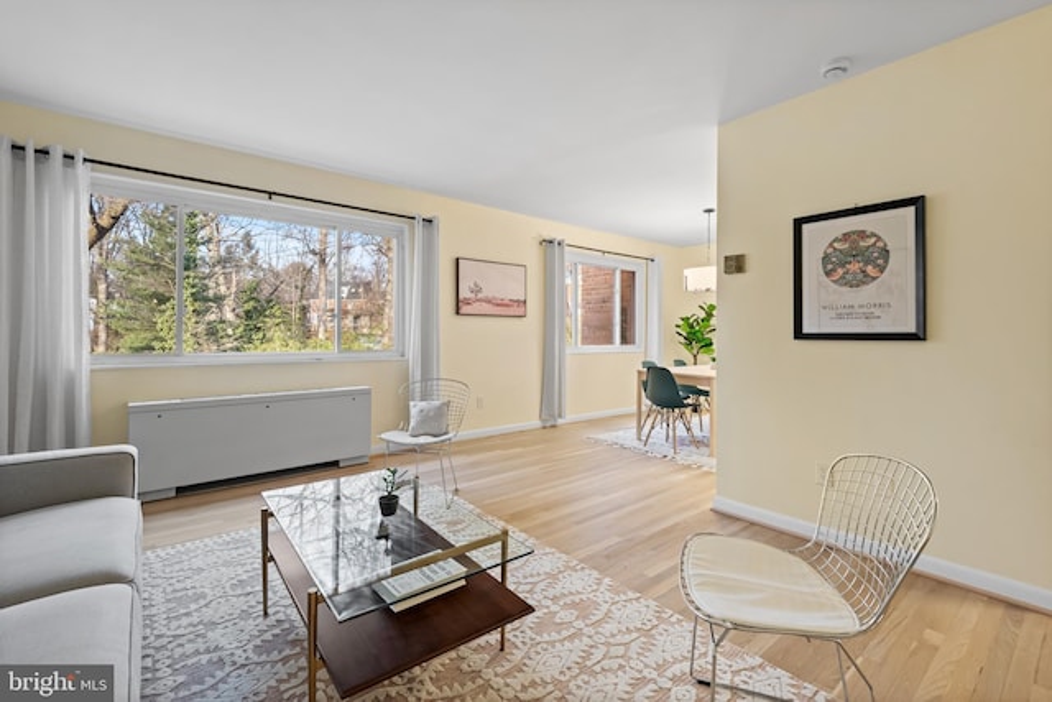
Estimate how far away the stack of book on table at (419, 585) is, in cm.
153.3
